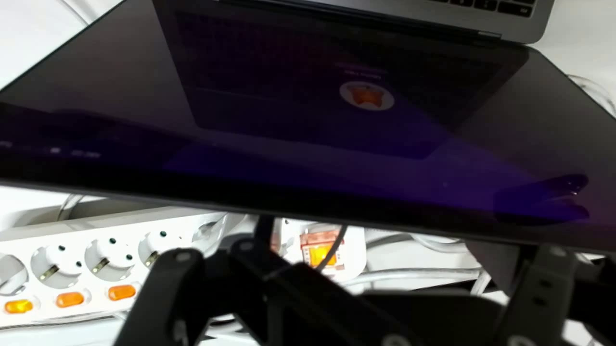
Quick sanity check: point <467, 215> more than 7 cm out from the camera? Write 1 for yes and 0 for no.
1
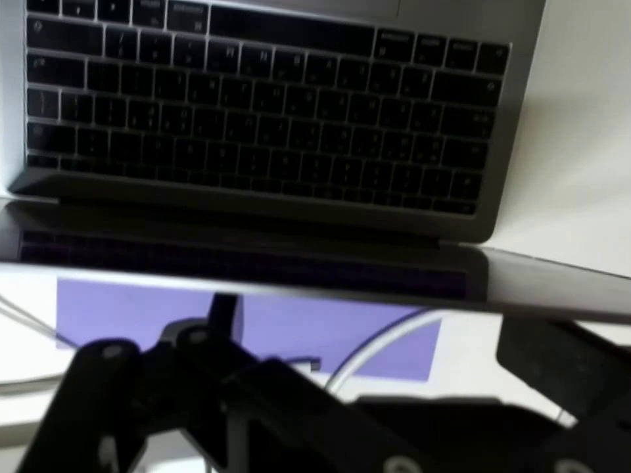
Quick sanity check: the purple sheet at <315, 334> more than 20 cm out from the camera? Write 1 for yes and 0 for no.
1
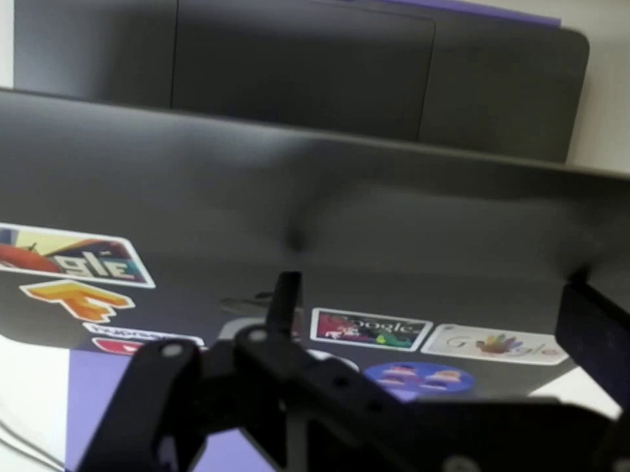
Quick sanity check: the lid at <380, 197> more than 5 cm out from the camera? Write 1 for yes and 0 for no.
1
